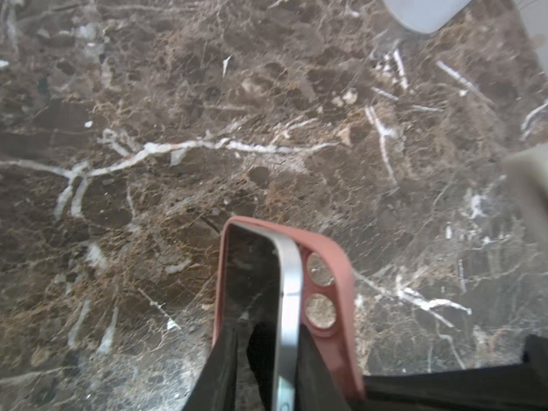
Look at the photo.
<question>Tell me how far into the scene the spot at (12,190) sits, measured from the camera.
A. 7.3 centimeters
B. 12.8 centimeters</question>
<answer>B</answer>
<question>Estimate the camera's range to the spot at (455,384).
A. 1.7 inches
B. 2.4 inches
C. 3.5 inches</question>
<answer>C</answer>
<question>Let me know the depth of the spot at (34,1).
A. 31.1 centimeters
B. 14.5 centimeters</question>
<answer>B</answer>
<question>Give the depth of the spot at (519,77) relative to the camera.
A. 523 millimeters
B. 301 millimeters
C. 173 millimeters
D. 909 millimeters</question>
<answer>B</answer>
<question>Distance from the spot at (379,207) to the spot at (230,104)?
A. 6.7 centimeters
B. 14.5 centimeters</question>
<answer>B</answer>
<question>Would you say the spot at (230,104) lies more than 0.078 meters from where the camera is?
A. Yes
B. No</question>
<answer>A</answer>
